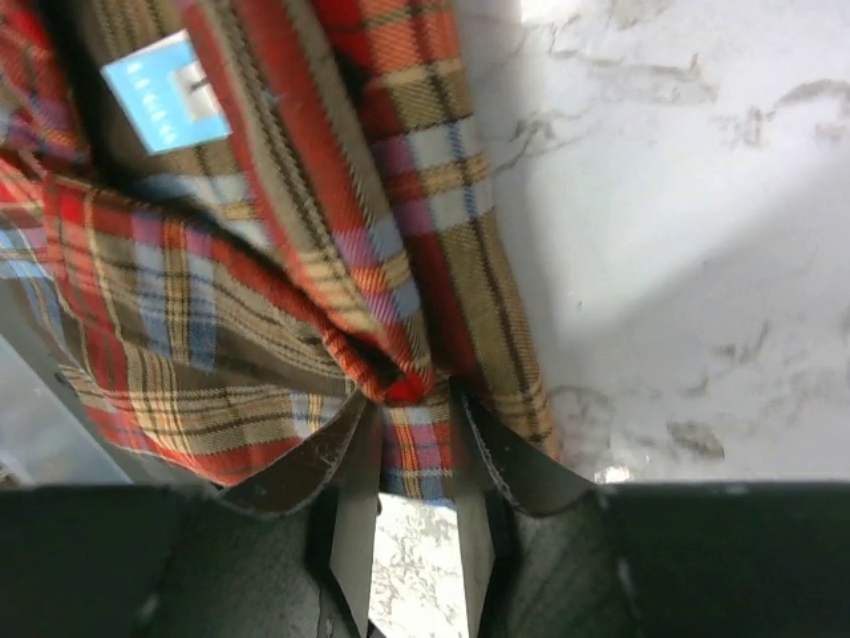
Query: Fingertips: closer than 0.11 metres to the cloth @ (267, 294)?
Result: yes
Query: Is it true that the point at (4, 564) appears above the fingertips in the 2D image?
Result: no
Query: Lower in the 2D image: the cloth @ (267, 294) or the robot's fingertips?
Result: the robot's fingertips
